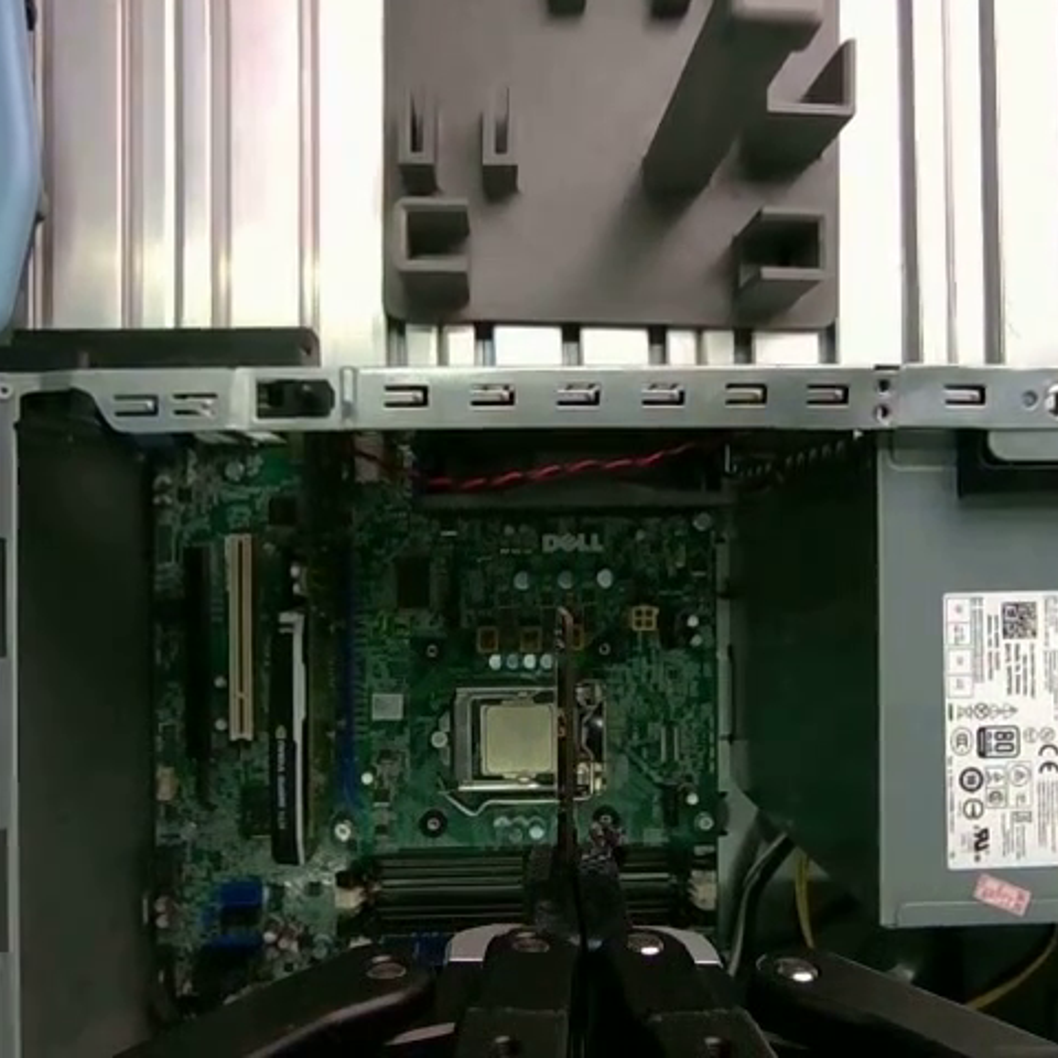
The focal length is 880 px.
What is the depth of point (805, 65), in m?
0.40
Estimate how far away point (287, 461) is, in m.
0.38
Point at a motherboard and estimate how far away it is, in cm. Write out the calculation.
Location: (358, 651)
Opposite edges: (156, 727), (718, 723)
Size in the image = √((718 − 156)² + (727 − 723)²) = 562 px
True size ≈ 24.3 cm
Distance from the camera = focal length × true size / size in the image = 880 × 24.3 / 562 = 38.0 cm
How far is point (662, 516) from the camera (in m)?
0.38
